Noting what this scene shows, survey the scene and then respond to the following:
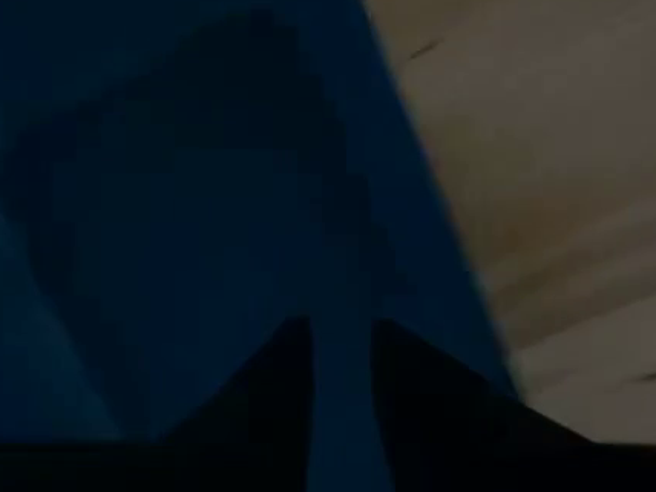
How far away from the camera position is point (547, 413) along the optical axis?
0.478ft

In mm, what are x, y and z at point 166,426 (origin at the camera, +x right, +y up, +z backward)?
(-52, -59, -156)

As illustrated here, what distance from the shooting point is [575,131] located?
132 millimetres

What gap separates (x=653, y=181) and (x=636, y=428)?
0.070m

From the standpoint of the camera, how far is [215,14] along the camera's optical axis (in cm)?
13.4

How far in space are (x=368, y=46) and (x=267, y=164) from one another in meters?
0.041

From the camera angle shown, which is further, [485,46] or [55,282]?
[55,282]

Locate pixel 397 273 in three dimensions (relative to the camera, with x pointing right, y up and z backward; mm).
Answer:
(20, -8, -142)

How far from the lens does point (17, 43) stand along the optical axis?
0.455 feet

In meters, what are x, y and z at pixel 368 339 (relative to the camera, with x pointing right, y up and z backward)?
(0.012, -0.027, -0.146)

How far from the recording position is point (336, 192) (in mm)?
139

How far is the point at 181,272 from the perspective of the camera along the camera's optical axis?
14.7 centimetres

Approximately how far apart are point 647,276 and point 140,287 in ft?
0.472

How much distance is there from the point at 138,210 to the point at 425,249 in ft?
0.276

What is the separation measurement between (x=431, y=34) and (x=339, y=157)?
39 millimetres

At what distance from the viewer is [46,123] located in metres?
0.142

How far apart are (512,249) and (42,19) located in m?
0.147

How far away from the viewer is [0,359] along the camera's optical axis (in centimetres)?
15.6

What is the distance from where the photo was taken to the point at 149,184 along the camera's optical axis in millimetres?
143

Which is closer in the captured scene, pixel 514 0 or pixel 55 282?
pixel 514 0
